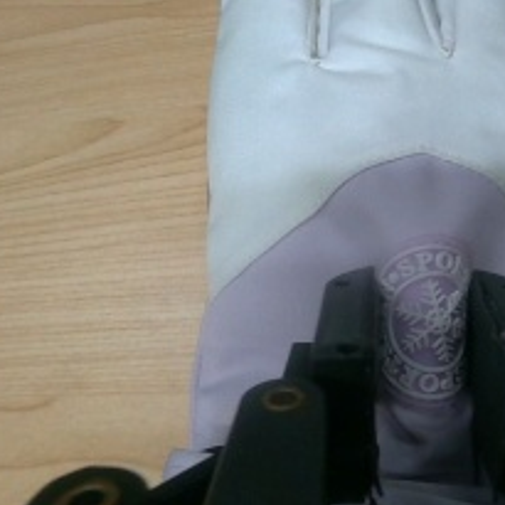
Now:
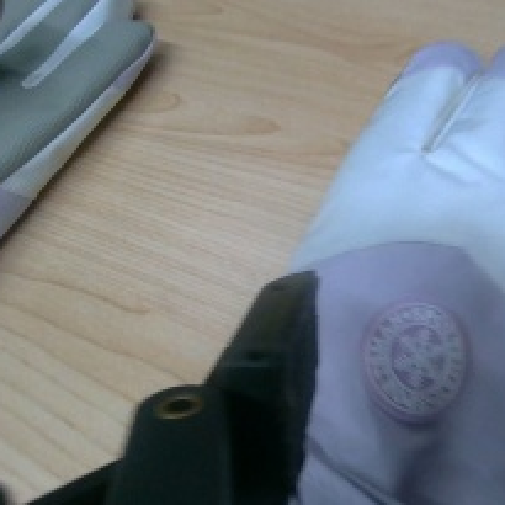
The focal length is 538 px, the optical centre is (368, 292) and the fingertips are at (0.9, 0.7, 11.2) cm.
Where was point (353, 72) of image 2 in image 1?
[182, 28]
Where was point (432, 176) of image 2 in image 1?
[340, 83]
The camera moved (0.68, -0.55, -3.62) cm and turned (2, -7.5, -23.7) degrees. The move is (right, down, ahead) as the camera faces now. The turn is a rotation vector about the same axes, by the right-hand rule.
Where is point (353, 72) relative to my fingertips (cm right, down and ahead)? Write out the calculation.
In image 1: (182, 28)
Lens distortion: small
Without the rotation = (182, 28) rotated by (-2, 7.5, 23.7) degrees = (370, 20)
Shift in y = 20 - 72 = -52 px
Pixels from centre = 20 - 292 = -272 px
Depth = (focal length * move down - pixels from centre * move ahead) / shift = (538 * (-0.55) - (-272) * (-3.62)) / (-52) = (-295.9 - 984.64) / (-52) = -1280.54 / (-52) = 24.6 cm
Right of the camera = (x - centre x) * depth / focal length = (353 - 368) * 24.6 / 538 = -0.7 cm
Down from the camera = (y - centre y) * depth / focal length = (72 - 292) * 24.6 / 538 = -10.1 cm
From the fingertips = (right, down, depth) - fingertips = (-0.7, -10.1, 24.6) - (0.9, 0.7, 11.2) = (-1.6, -10.8, 13.4) cm
Between the fingers? no
